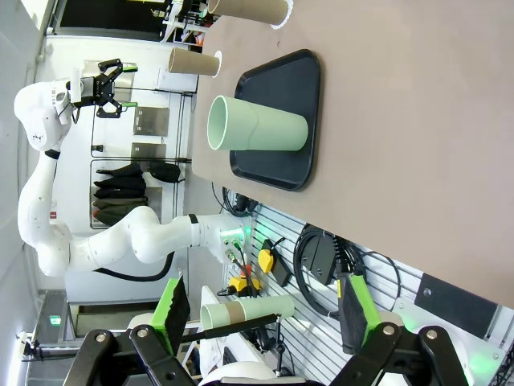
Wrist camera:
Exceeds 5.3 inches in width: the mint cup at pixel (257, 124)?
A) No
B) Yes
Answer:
A
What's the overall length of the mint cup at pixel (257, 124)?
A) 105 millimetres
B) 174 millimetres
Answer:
B
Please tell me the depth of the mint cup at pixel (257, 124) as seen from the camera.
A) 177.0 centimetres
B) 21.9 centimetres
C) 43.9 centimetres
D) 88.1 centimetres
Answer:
C
